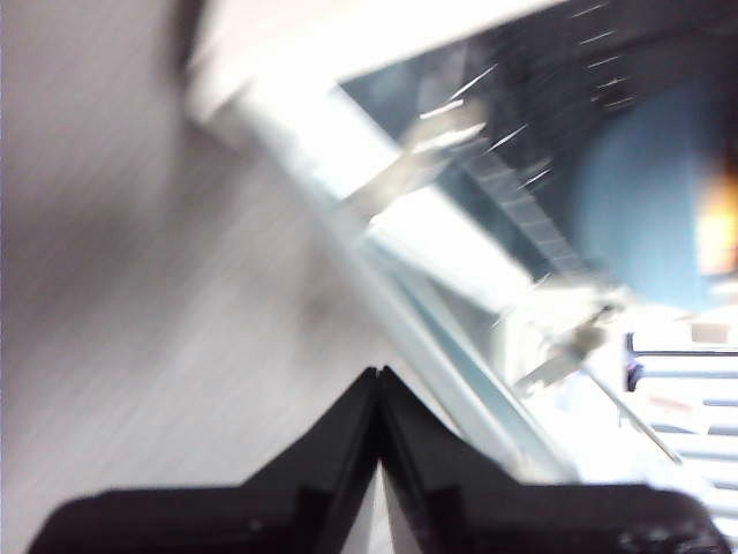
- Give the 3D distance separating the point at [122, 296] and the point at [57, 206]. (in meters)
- Roughly 0.036 metres
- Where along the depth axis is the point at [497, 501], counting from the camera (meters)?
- Roughly 0.055 metres
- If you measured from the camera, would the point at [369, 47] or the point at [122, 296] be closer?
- The point at [369, 47]
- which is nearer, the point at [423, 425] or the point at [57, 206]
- The point at [423, 425]
